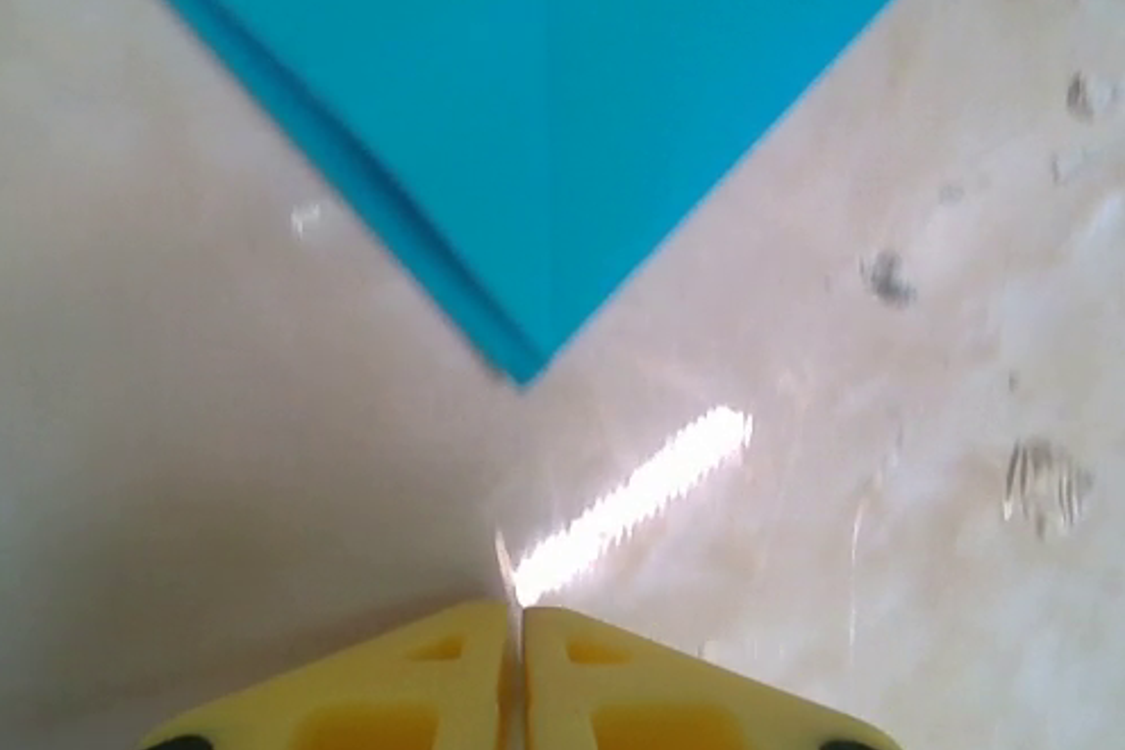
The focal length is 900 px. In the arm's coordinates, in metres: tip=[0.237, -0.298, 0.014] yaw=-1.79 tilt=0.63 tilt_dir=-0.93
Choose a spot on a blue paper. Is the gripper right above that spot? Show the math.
Blue paper: at (521, 1)
Going straight down, the gripper lands at: (508, 640)
Error right in the image ~ 0.001 m
Error up in the image ~ 0.069 m
Image right, in the arm's axes = (cos(yaw), sin(yaw)) = (cos(-1.79), sin(-1.79)) = (-0.217, -0.976)
Image up, in the arm's axes = (-sin(yaw), cos(yaw)) = (0.976, -0.217)
Move = error right * image right + error up * image up = 0.001 * (-0.217, -0.976) + 0.069 * (0.976, -0.217) = (0.067, -0.016) m
Goal = tip + move = (0.237, -0.298) + (0.067, -0.016) = (0.304, -0.314) m
Length of the move = sqrt(0.067**2 + (-0.016)**2) = 0.069 m
Lined up (within 0.02 m)? 0.069 >= 0.02, so no
